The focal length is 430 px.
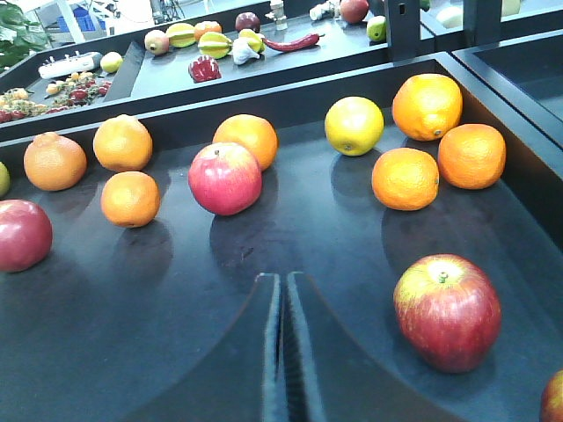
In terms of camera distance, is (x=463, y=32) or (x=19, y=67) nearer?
(x=463, y=32)

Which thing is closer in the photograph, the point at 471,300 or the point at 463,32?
the point at 471,300

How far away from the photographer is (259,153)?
63.0 centimetres

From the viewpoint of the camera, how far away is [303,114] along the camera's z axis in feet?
2.56

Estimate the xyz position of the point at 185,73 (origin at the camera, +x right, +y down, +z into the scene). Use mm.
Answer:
(-261, -350, 1213)

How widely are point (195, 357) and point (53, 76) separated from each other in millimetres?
1284

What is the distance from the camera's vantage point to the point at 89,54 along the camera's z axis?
56.44 inches

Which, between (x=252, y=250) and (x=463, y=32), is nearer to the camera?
(x=252, y=250)

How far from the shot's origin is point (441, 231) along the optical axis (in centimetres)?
48.3

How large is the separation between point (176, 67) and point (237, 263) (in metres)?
0.94

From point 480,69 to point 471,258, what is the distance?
343mm

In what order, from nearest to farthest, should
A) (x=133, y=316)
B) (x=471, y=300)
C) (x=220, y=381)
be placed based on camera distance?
1. (x=220, y=381)
2. (x=471, y=300)
3. (x=133, y=316)

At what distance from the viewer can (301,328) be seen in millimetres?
88

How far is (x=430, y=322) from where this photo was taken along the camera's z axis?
0.31 m

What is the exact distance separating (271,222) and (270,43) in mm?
754

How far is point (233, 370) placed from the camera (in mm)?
72

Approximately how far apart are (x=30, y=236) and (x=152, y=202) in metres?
0.16

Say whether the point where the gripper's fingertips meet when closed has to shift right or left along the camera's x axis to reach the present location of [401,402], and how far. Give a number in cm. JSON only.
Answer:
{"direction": "right", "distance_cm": 1.7}

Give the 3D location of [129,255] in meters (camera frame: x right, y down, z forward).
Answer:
(-0.195, 0.072, 0.572)

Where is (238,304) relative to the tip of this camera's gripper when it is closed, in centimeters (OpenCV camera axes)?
(-4.3, 8.0, 33.9)

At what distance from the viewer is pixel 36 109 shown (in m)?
1.16

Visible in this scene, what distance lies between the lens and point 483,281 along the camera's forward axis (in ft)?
1.05

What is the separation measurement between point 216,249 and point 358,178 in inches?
8.50

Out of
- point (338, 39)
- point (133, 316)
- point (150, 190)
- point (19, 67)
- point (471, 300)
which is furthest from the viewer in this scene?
point (19, 67)

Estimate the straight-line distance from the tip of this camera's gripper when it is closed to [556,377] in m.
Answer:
0.23

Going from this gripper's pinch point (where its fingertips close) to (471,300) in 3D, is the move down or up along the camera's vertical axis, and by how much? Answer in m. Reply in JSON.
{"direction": "down", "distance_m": 0.040}

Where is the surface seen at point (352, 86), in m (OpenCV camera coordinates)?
(0.124, -0.195, 0.751)
